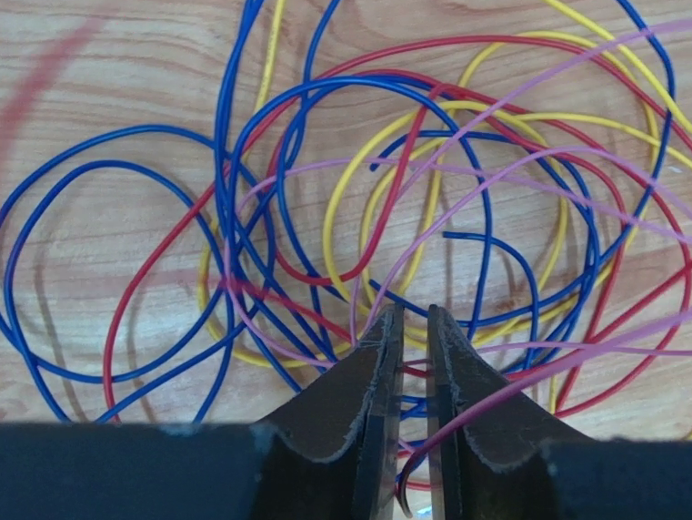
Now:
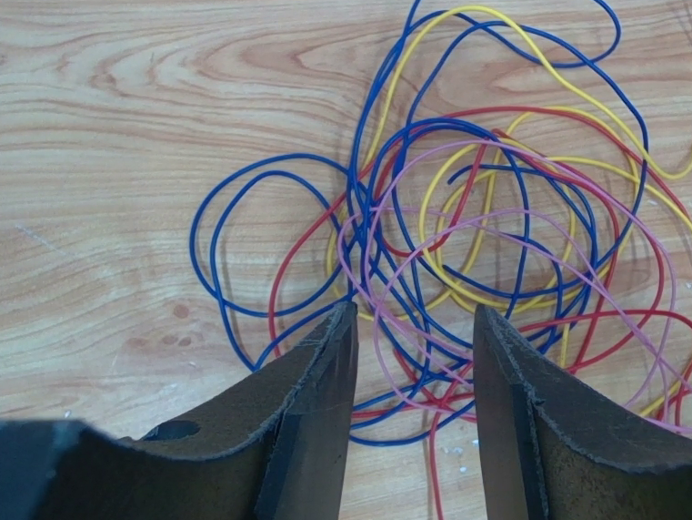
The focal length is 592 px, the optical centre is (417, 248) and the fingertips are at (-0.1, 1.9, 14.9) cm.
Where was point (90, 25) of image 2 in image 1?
out of view
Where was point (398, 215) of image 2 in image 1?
[304, 210]
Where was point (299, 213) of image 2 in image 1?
[153, 217]
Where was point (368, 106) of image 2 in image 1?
[242, 42]
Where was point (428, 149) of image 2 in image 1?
[347, 108]
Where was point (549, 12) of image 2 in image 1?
out of view
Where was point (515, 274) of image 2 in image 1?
[475, 288]
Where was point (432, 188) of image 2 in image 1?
[353, 168]
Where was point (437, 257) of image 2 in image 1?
[362, 270]
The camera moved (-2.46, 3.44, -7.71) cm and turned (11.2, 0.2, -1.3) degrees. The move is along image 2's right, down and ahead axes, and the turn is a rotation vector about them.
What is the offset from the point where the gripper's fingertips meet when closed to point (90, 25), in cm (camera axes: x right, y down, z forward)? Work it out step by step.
Same point in image 1: out of view, so can't triangulate
Depth: about 22.5 cm
Right of the camera: about -12.6 cm
Down from the camera: about -8.6 cm
Offset = (right, down, depth) - fingertips = (-12.6, -8.6, 22.5) - (-0.1, 1.9, 14.9) = (-12.5, -10.5, 7.6) cm
Would closing now pinch that exact spot? no
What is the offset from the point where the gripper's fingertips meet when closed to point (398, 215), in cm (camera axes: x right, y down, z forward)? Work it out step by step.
Same point in image 1: (304, 210)
Lens distortion: small
Corrected for the turn = (304, 210) rotated by (-11.2, -0.2, 1.3) degrees = (301, 324)
Disparity in y = 324 - 215 = 109 px
Pixels from centre = 324 - 248 = 76 px
Depth = (focal length * move down - pixels from centre * move ahead) / disparity = (592 * 3.44 - 76 * (-7.71)) / 109 = (2036.48 - (-585.96)) / 109 = 2622.44 / 109 = 24.1 cm
Right of the camera = (x - centre x) * depth / focal length = (398 - 417) * 24.1 / 592 = -0.8 cm
Down from the camera = (y - centre y) * depth / focal length = (215 - 248) * 24.1 / 592 = -1.3 cm
Offset = (right, down, depth) - fingertips = (-0.8, -1.3, 24.1) - (-0.1, 1.9, 14.9) = (-0.7, -3.2, 9.2) cm
Would closing now pinch that exact spot? no
